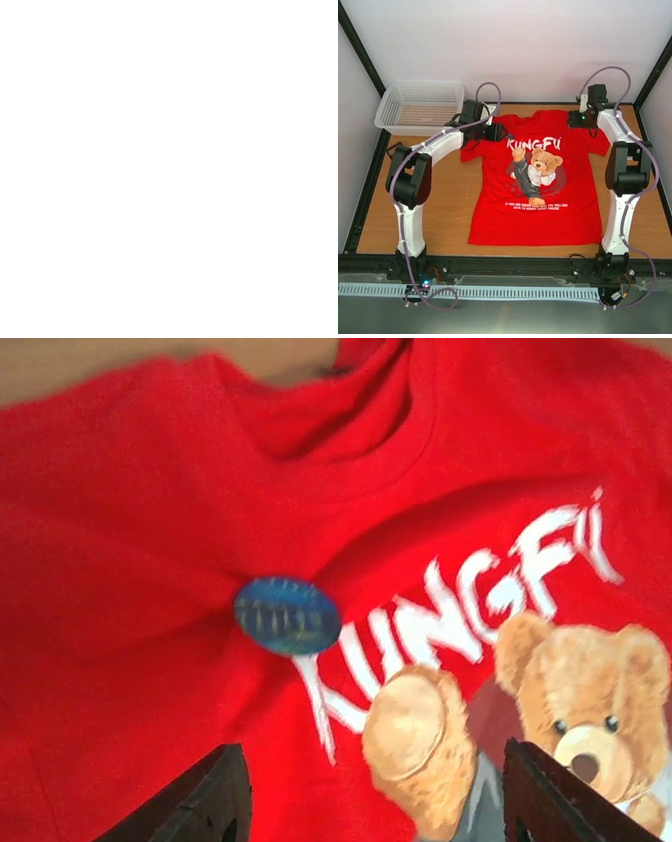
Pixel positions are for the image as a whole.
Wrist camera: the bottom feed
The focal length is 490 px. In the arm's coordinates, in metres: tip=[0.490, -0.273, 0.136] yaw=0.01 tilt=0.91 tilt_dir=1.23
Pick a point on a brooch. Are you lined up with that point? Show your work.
Brooch: at (287, 616)
Where the gripper would land, going straight down: (261, 789)
Gap right in the picture ≈ 0.003 m
Gap up in the picture ≈ 0.068 m
Picture right, in the arm's axes = (cos(yaw), sin(yaw)) = (cos(0.01), sin(0.01)) = (1.000, 0.010)
Picture up, in the arm's axes = (-sin(yaw), cos(yaw)) = (-0.010, 1.000)
Move = gap right * picture right + gap up * picture up = 0.003 * (1.000, 0.010) + 0.068 * (-0.010, 1.000) = (0.002, 0.068) m
New position = tip + move = (0.490, -0.273) + (0.002, 0.068) = (0.492, -0.205) m
Distance to move = sqrt(0.002^2 + 0.068^2) = 0.068 m
Lined up (within 0.02 m)? 0.068 >= 0.02, so no
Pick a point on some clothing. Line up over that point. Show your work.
Clothing: at (126, 546)
Where the gripper would land, going straight down: (261, 789)
Gap right in the picture ≈ -0.064 m
Gap up in the picture ≈ 0.091 m
Picture right, in the arm's axes = (cos(yaw), sin(yaw)) = (cos(0.01), sin(0.01)) = (1.000, 0.010)
Picture up, in the arm's axes = (-sin(yaw), cos(yaw)) = (-0.010, 1.000)
Move = gap right * picture right + gap up * picture up = -0.064 * (1.000, 0.010) + 0.091 * (-0.010, 1.000) = (-0.065, 0.090) m
New position = tip + move = (0.490, -0.273) + (-0.065, 0.090) = (0.425, -0.183) m
Distance to move = sqrt((-0.065)^2 + 0.090^2) = 0.111 m
Lined up before the move (within 0.02 m)? 0.111 >= 0.02, so no
